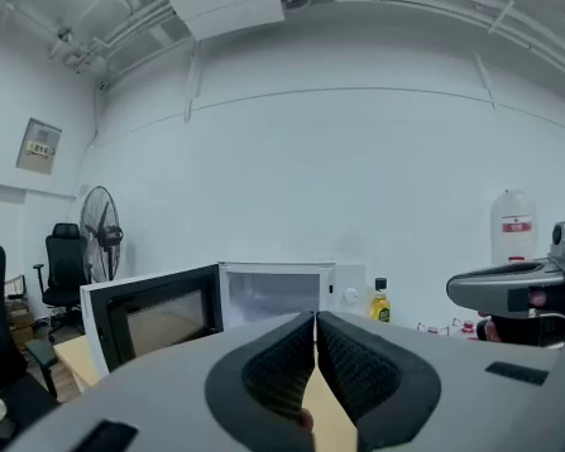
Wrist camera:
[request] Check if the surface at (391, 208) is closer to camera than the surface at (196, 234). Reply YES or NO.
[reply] YES
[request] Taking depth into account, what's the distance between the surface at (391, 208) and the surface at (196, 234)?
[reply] 52.4 in
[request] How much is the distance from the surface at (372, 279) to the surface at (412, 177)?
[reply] 27.6 in
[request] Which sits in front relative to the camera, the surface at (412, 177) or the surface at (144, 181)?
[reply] The surface at (412, 177)
